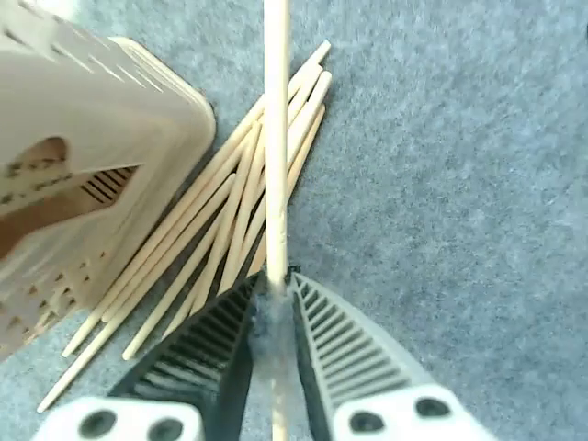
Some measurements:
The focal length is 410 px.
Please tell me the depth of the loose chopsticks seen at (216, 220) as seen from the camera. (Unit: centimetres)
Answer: I'd say 21.6 centimetres.
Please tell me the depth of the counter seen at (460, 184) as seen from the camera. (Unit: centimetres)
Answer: I'd say 19.7 centimetres.
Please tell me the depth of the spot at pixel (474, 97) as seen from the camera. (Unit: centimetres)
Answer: I'd say 18.7 centimetres.
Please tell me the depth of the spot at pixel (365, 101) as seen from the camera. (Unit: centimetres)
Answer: I'd say 19.4 centimetres.
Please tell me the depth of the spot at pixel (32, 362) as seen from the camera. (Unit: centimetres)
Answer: I'd say 25.8 centimetres.
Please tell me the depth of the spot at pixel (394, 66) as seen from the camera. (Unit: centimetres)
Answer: I'd say 18.9 centimetres.
